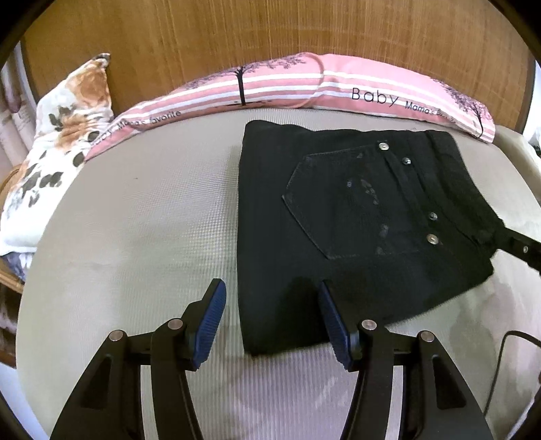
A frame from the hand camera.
Could you tell me how far apart the pants near (341, 230) and the beige mattress near (133, 220) really are? -> approx. 22.6 centimetres
hey which is further back, the pants near (341, 230) or the beige mattress near (133, 220) -> the beige mattress
From the camera, how far is the spot at (246, 370)? -> approx. 12.0 centimetres
please estimate depth for the spot at (376, 346) -> approx. 6.0 centimetres
I'd like the distance from the camera to the spot at (309, 184). -> approx. 17.7 centimetres
